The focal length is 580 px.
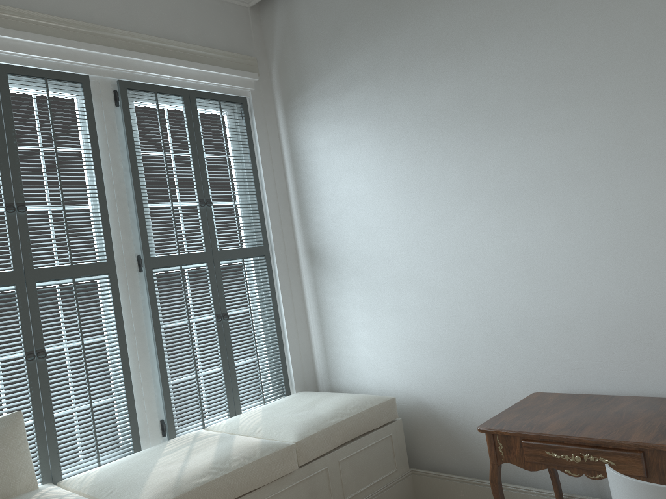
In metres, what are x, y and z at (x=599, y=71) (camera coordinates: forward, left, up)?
(2.46, -1.14, 0.76)

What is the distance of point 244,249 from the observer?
11.6ft

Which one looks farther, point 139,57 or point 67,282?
point 139,57

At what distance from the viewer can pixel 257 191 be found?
3.66 metres

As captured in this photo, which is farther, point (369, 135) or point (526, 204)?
point (369, 135)

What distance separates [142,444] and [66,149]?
154 cm

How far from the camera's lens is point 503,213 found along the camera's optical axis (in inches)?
111

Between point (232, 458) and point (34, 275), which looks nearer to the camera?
point (232, 458)

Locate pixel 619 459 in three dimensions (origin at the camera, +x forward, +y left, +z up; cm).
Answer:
(192, -96, -70)

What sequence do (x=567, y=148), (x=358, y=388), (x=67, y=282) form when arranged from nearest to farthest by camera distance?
(x=567, y=148) → (x=67, y=282) → (x=358, y=388)

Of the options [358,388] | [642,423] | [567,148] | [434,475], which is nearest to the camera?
[642,423]

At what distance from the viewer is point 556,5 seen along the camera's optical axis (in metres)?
2.56

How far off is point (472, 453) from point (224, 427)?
1326 mm

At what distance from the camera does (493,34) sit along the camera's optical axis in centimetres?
277

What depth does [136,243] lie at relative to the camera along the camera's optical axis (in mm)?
3088

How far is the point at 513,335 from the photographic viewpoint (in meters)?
2.82

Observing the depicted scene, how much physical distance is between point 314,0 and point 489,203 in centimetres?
173

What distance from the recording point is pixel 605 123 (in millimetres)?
2458

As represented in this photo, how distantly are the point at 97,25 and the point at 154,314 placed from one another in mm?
1536

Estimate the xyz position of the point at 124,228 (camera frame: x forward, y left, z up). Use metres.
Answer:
(3.05, 1.10, 0.11)

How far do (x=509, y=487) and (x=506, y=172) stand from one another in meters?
1.53

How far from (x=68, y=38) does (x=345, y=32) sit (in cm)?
150

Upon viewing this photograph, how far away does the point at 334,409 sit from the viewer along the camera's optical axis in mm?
3012
